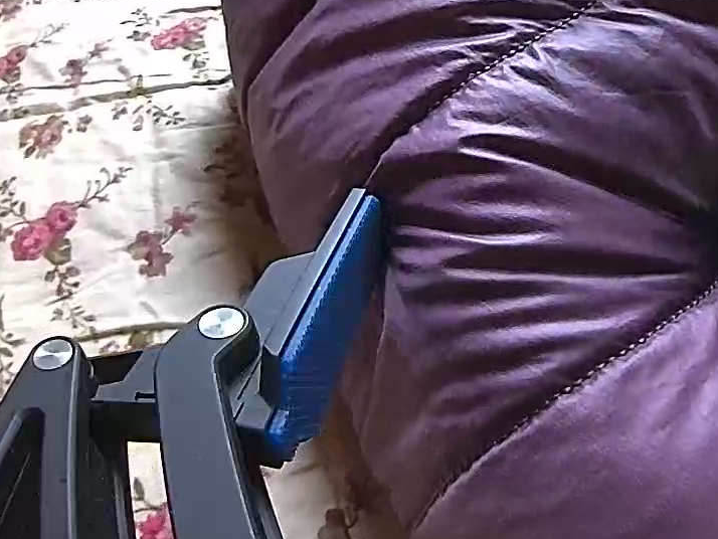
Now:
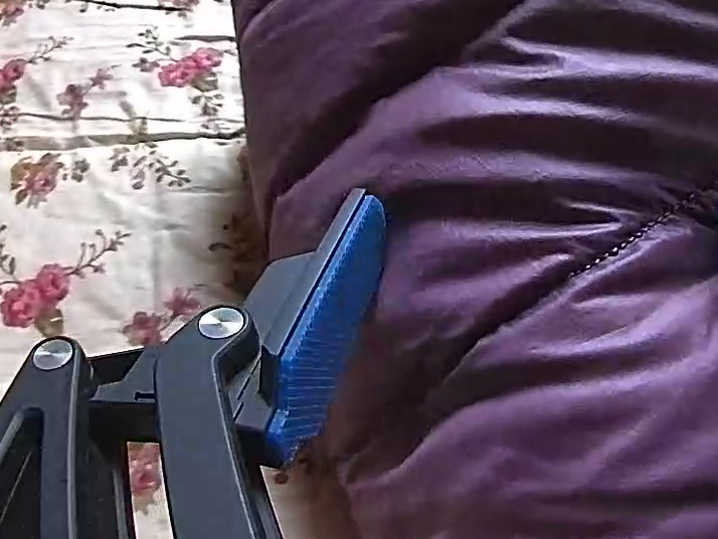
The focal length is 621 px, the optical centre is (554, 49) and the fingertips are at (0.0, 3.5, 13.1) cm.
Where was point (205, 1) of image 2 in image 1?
out of view
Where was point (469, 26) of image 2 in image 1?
out of view
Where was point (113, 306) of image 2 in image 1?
[118, 229]
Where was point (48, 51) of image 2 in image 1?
[48, 36]
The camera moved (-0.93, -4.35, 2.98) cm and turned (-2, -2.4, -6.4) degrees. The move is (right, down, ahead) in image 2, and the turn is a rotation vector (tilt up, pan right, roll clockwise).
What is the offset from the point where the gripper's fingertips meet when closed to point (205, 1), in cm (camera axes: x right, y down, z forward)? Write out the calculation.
Match in image 1: out of view, so can't triangulate
Depth ≈ 26.4 cm
Right of the camera ≈ -16.7 cm
Down from the camera ≈ -2.3 cm
Offset = (right, down, depth) - fingertips = (-16.7, -2.3, 26.4) - (0.0, 3.5, 13.1) = (-16.7, -5.8, 13.3) cm
Between the fingers? no
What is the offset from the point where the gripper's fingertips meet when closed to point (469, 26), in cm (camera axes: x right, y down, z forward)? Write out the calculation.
Match in image 1: out of view, so can't triangulate
Depth ≈ 13.9 cm
Right of the camera = (x - centre x) × depth / focal length = (469 - 554) × 13.9 / 621 = -1.9 cm
Down from the camera = (y - centre y) × depth / focal length = (26 - 49) × 13.9 / 621 = -0.5 cm
Offset = (right, down, depth) - fingertips = (-1.9, -0.5, 13.9) - (0.0, 3.5, 13.1) = (-1.9, -4.0, 0.8) cm
Between the fingers? no
